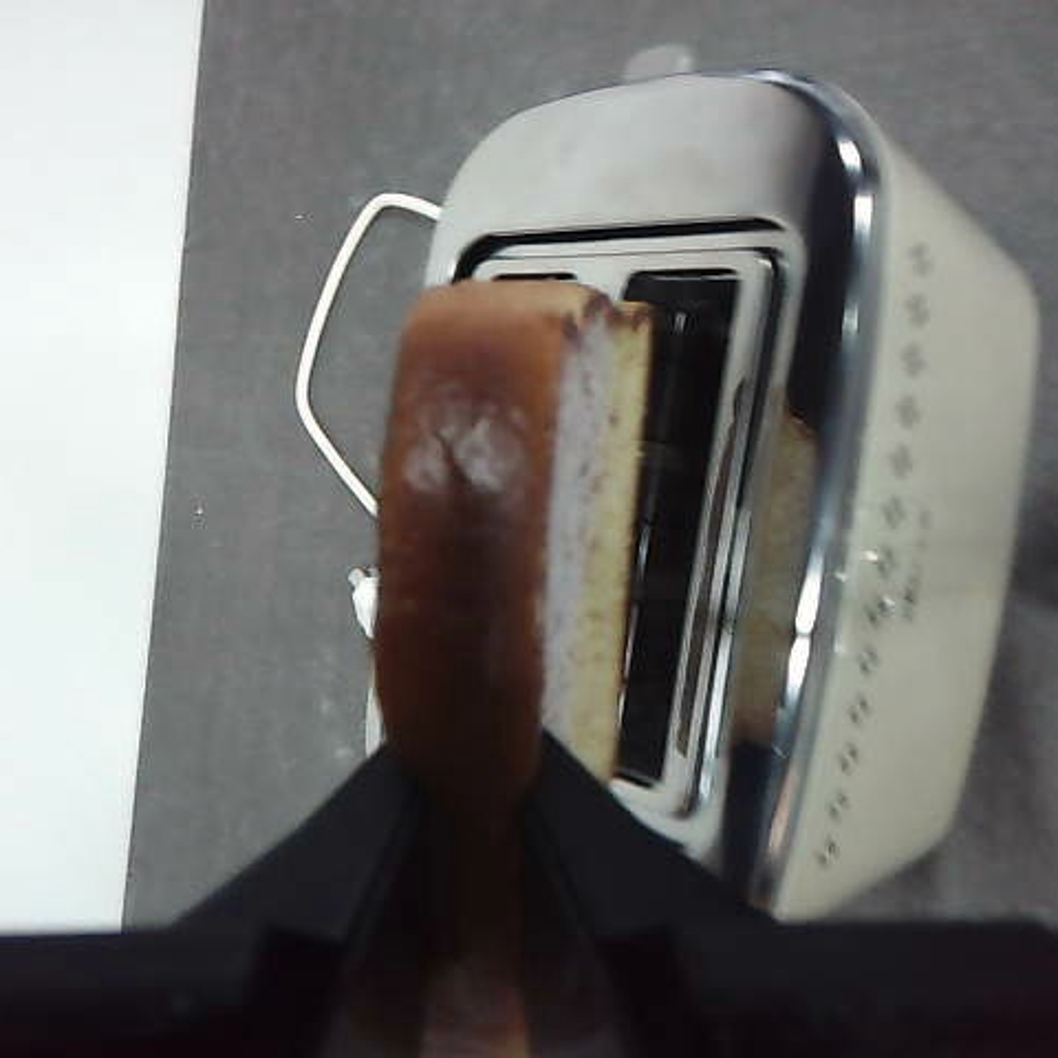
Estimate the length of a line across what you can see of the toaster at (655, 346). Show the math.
Real span ≈ 26.3 cm
Edge pixels: (480, 144), (977, 717)
Span in pixels = sqrt((977 - 480)^2 + (717 - 144)^2) = 759 px
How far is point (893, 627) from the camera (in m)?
0.281
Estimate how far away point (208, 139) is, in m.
0.749
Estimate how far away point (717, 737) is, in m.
0.256
